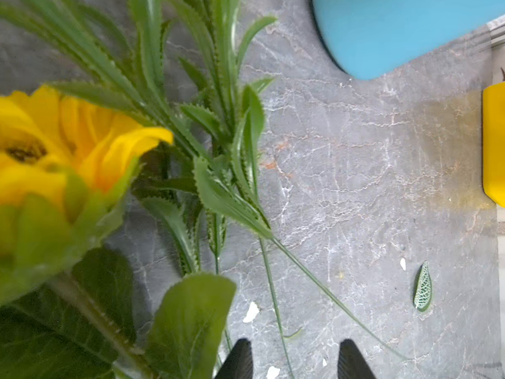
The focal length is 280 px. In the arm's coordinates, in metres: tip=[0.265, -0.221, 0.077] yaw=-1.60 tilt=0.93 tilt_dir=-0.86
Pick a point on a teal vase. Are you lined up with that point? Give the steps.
Teal vase: at (404, 14)
Where the gripper would land if lowered vertically: (202, 313)
Offset right in the picture ~ 0.094 m
Offset up in the picture ~ 0.163 m
Picture right, in the arm's axes = (cos(yaw), sin(yaw)) = (cos(-1.60), sin(-1.60)) = (-0.029, -1.000)
Picture up, in the arm's axes = (-sin(yaw), cos(yaw)) = (1.000, -0.029)
Move = offset right * picture right + offset up * picture up = 0.094 * (-0.029, -1.000) + 0.163 * (1.000, -0.029) = (0.160, -0.099) m
Goal = tip + move = (0.265, -0.221) + (0.160, -0.099) = (0.425, -0.320) m
Distance to move = sqrt(0.160**2 + (-0.099)**2) = 0.188 m
Lined up (within 0.02 m)? 0.188 >= 0.02, so no
